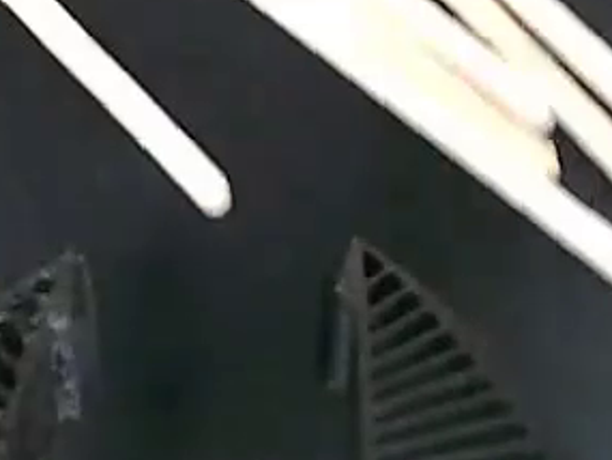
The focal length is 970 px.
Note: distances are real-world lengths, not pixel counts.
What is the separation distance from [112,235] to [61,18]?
0.039 metres

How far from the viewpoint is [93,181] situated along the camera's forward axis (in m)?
0.161

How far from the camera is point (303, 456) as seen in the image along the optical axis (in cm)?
19.8

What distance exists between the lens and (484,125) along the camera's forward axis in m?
0.186

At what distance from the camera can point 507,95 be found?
0.603 ft

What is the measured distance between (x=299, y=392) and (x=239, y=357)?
1.6 centimetres

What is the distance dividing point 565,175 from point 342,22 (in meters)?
0.060

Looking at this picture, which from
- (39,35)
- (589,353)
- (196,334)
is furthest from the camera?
(589,353)

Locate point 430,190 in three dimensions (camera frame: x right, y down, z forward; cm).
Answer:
(2.3, -0.8, 19.0)

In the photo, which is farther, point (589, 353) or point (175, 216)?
point (589, 353)

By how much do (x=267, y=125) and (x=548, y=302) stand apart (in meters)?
0.074

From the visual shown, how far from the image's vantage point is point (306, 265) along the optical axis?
0.184m

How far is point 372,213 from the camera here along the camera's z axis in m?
0.187

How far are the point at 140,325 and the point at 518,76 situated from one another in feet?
0.269

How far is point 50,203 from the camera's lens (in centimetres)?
15.9

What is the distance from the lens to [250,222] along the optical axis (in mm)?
176

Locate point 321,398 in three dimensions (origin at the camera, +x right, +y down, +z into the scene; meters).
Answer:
(0.003, 0.033, 0.195)

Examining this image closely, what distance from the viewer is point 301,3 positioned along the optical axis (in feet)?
0.534

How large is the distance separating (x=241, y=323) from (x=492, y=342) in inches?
2.19

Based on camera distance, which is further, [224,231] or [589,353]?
[589,353]

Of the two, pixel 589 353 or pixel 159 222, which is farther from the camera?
pixel 589 353

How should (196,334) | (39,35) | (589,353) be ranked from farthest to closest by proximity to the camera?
(589,353) → (196,334) → (39,35)

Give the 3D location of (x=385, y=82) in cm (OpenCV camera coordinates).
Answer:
(1.4, -2.6, 17.5)
